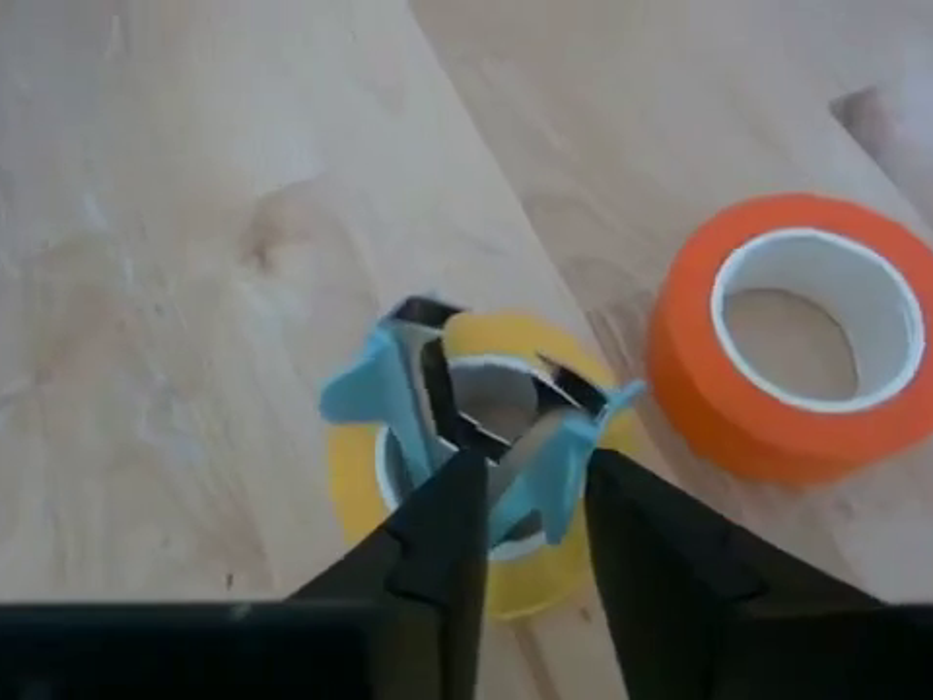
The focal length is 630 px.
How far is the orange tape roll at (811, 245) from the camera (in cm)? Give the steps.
Physical size ≈ 6.3 cm
Opposite edges: (810, 195), (810, 481)
Apparent size = 481 − 195 = 286 px
Distance = focal length × physical size / apparent size = 630 × 6.3 / 286 = 13.9 cm
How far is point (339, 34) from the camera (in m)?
0.209
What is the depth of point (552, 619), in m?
0.133
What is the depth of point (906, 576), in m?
0.130
